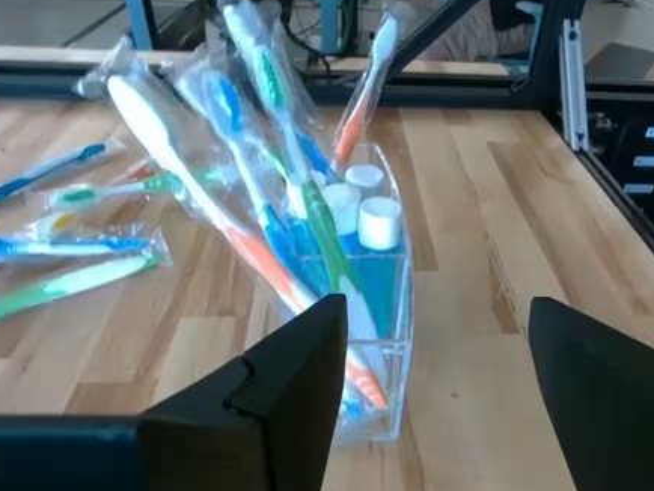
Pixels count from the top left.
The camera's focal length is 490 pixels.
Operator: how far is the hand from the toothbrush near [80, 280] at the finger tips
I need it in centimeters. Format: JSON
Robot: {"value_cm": 31.0}
